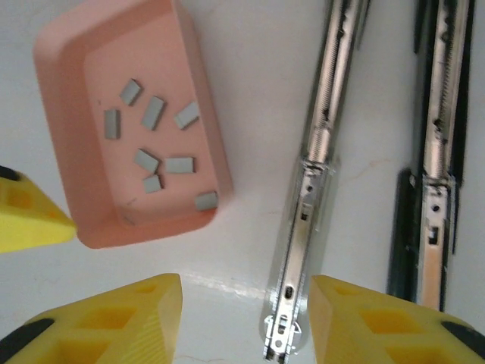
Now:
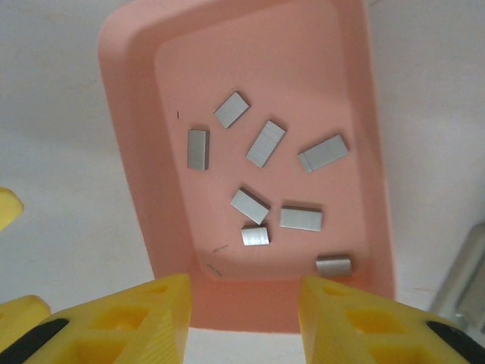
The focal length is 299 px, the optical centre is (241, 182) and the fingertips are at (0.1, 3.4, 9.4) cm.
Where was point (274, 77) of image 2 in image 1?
[155, 67]
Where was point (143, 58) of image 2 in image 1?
[73, 64]
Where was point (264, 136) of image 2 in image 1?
[151, 107]
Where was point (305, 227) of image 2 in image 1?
[183, 171]
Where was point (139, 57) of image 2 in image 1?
[69, 62]
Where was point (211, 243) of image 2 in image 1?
[125, 197]
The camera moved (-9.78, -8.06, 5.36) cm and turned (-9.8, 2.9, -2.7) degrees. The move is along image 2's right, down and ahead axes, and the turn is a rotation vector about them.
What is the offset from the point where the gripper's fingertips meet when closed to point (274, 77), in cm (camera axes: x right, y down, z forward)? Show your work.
In image 1: (155, 67)
Lens distortion: small
With the camera's turn undone = (155, 67) rotated by (9.8, -2.9, 2.7) degrees = (137, -4)
Disparity in x = 137 - 274 = -137 px
Pixels from centre = 137 - 241 = -104 px
Depth = (focal length × move right - pixels from centre × move ahead) / disparity = (299 × (-9.78) - (-104) × 5.36) / (-137) = (-2924.22 - (-557.44)) / (-137) = -2366.78 / (-137) = 17.3 cm
Right of the camera = (x - centre x) × depth / focal length = (274 - 241) × 17.3 / 299 = 1.9 cm
Down from the camera = (y - centre y) × depth / focal length = (77 - 182) × 17.3 / 299 = -6.1 cm
From the fingertips = (right, down, depth) - fingertips = (1.9, -6.1, 17.3) - (0.1, 3.4, 9.4) = (1.8, -9.5, 7.9) cm
Between the fingers? no
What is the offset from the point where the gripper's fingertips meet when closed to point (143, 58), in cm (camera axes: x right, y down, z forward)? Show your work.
In image 1: (73, 64)
Lens distortion: small
With the camera's turn undone = (73, 64) rotated by (9.8, -2.9, 2.7) degrees = (43, -15)
Disparity in x = 43 - 143 = -100 px
Pixels from centre = 43 - 241 = -198 px
Depth = (focal length × move right - pixels from centre × move ahead) / disparity = (299 × (-9.78) - (-198) × 5.36) / (-100) = (-2924.22 - (-1061.28)) / (-100) = -1862.94 / (-100) = 18.6 cm
Right of the camera = (x - centre x) × depth / focal length = (143 - 241) × 18.6 / 299 = -6.1 cm
Down from the camera = (y - centre y) × depth / focal length = (58 - 182) × 18.6 / 299 = -7.7 cm
From the fingertips = (right, down, depth) - fingertips = (-6.1, -7.7, 18.6) - (0.1, 3.4, 9.4) = (-6.2, -11.1, 9.2) cm
Between the fingers? no
